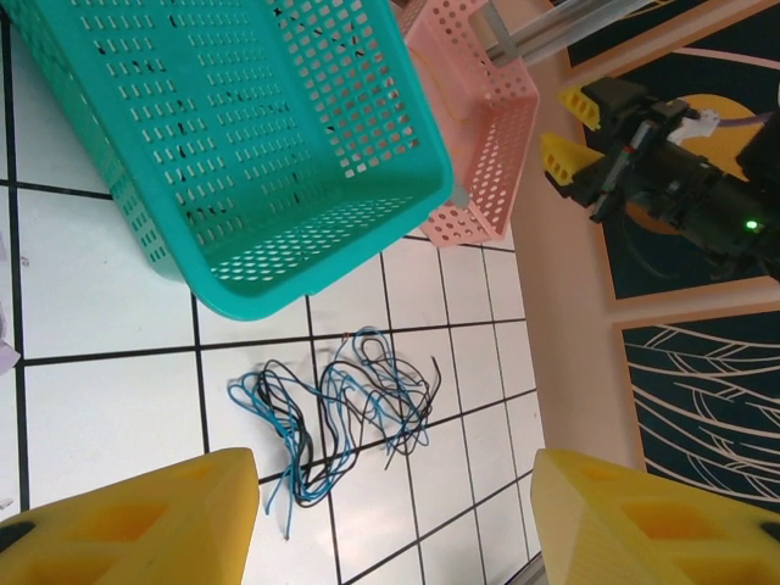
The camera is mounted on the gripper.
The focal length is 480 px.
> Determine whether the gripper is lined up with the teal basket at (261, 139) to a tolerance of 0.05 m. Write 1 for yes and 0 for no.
0
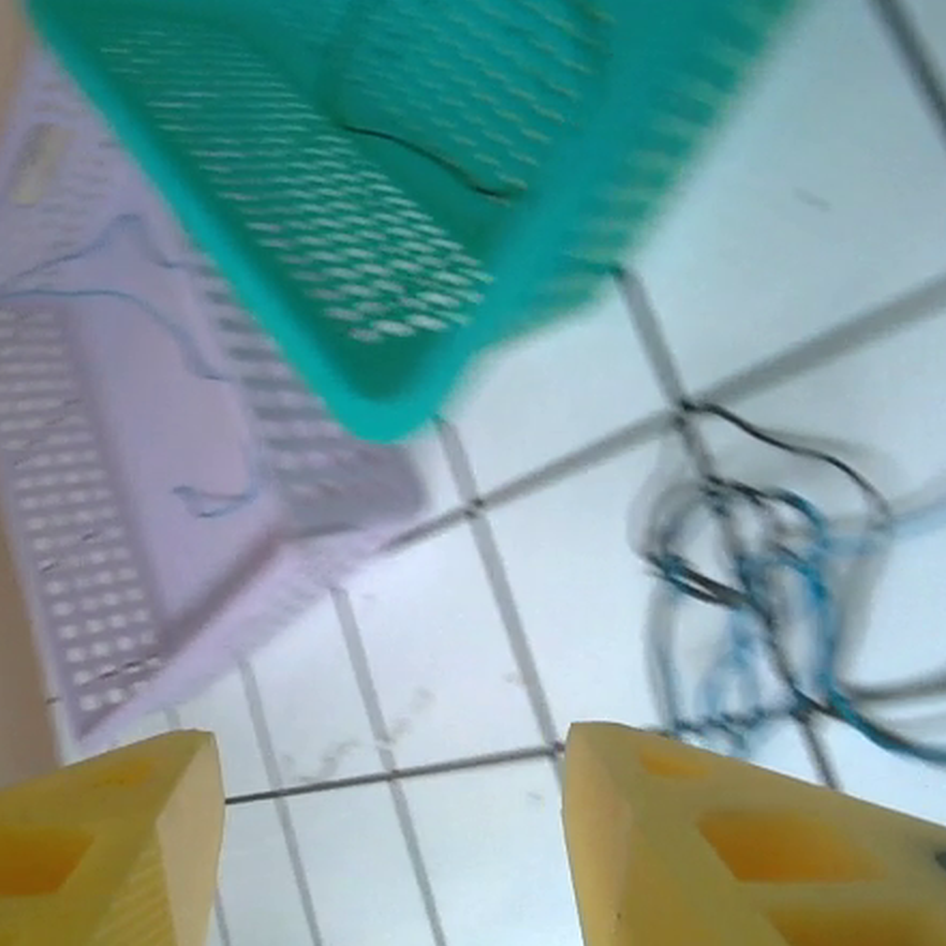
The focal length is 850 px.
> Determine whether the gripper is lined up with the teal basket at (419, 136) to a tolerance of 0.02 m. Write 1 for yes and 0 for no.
0
